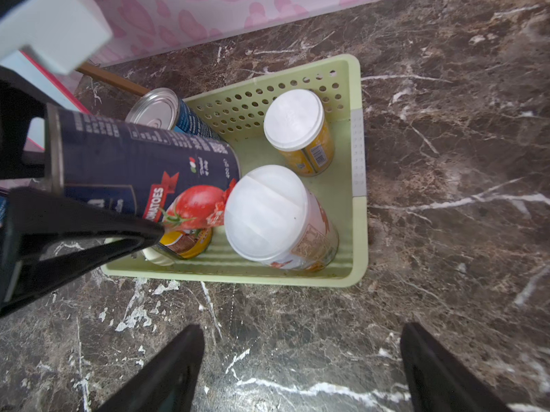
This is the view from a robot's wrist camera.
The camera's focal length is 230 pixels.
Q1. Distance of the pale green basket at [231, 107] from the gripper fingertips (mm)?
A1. 284

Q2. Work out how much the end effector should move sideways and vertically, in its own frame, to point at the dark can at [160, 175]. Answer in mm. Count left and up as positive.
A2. [+90, +38]

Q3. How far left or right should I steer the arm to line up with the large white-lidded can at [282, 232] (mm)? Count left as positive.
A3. +12

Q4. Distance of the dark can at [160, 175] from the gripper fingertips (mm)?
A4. 124

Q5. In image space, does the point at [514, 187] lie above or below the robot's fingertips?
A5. above

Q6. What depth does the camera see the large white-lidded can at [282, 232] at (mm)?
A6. 154

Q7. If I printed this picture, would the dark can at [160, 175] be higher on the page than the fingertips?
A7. yes

